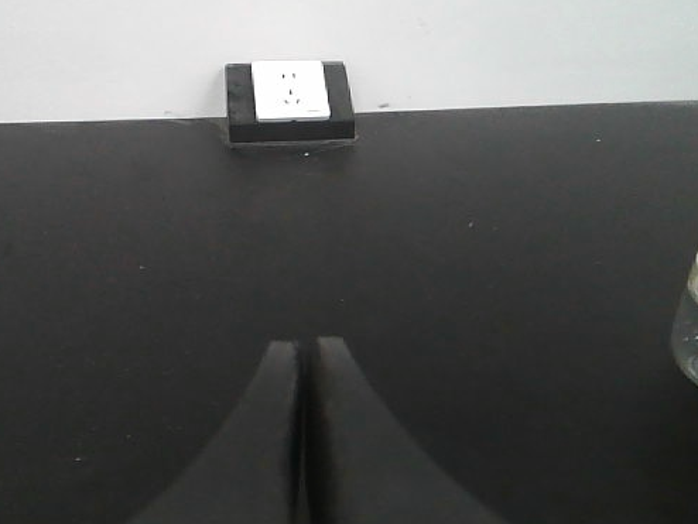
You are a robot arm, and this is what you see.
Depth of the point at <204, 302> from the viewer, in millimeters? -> 523 millimeters.
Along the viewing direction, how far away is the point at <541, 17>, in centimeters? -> 87.2 centimeters.
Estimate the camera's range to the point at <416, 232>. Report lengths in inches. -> 24.9 inches.
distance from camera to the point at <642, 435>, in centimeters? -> 43.3 centimeters.
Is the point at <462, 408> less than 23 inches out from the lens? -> Yes.
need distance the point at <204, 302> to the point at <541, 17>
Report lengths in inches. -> 23.5 inches.
